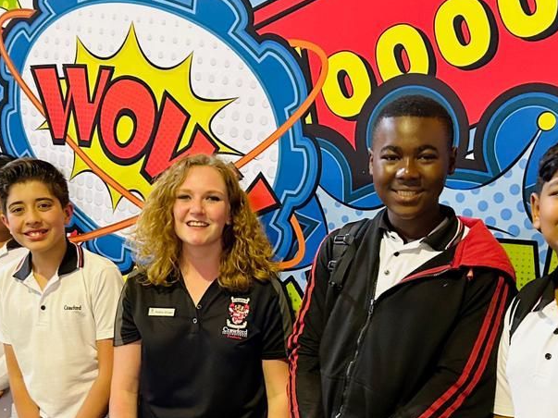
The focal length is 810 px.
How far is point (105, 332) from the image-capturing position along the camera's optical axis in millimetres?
2216

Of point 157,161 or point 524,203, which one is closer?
point 524,203

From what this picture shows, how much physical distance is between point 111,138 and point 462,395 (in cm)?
132

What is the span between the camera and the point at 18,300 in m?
2.26

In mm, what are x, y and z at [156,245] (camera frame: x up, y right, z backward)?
(-94, -306, -2034)

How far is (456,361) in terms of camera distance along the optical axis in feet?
5.39

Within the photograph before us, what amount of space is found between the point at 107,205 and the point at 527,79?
49.2 inches

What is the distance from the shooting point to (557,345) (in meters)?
1.52

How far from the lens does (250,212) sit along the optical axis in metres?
2.05

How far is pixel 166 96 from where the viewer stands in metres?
2.33

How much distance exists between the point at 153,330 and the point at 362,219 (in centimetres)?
58

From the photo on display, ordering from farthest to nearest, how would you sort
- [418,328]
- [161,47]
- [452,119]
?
1. [161,47]
2. [452,119]
3. [418,328]

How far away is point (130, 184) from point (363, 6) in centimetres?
85

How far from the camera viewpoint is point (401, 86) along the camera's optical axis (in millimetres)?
1990

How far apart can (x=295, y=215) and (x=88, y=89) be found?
2.51ft

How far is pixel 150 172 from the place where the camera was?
2.37 meters

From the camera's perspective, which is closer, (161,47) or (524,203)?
(524,203)

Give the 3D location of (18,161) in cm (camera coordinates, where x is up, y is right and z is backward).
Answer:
(13, -73, -230)

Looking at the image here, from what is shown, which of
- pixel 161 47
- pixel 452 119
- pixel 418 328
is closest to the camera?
pixel 418 328

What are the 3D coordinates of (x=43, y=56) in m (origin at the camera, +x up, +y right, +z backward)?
(0.45, -0.71, -2.51)

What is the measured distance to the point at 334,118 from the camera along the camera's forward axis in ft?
6.81

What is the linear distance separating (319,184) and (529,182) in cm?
53

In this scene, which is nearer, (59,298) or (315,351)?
(315,351)
